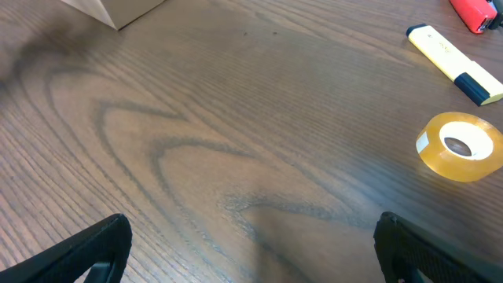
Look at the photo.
Query: Up or down from the gripper's aim in the wrist cam: how far to the highlighter at pixel [475, 82]? A rough figure will do.
Result: Offset is 1 in up.
Query: how much further does the gripper need to advance to be level with the highlighter at pixel [475, 82]
A rough figure will do.
Result: Around 6 in to go.
Query: What's the sideways correction so the jaws line up with the highlighter at pixel [475, 82]? A rough figure will do.
Result: 8 in to the right, approximately.
